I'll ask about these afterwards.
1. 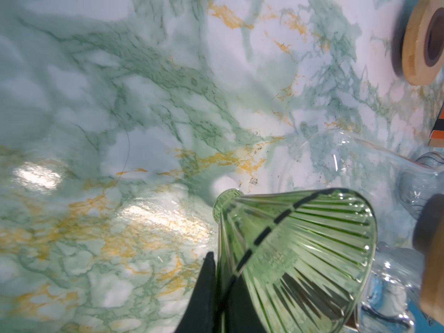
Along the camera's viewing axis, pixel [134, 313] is 15.6 cm out.
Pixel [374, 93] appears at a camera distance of 23.7 cm.
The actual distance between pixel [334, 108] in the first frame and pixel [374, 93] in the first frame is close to 7.9 cm.
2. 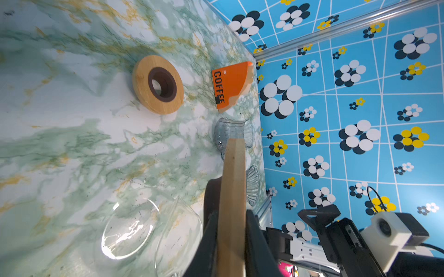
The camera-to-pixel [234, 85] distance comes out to 44.5 cm.
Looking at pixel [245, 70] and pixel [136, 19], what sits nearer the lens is pixel [136, 19].
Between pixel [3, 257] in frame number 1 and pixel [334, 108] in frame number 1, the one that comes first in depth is pixel [3, 257] in frame number 1.
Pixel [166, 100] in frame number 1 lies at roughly 12.4 cm from the camera.
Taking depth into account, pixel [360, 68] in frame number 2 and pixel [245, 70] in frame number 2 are 60.4 cm apart.
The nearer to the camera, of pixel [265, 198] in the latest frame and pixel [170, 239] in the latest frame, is pixel [170, 239] in the latest frame.
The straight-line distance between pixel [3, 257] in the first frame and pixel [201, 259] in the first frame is 12.9 cm.
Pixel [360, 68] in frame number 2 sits 69.1 cm from the camera.
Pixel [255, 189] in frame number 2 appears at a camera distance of 50.6 cm.
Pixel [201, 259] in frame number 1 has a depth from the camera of 17.4 cm.
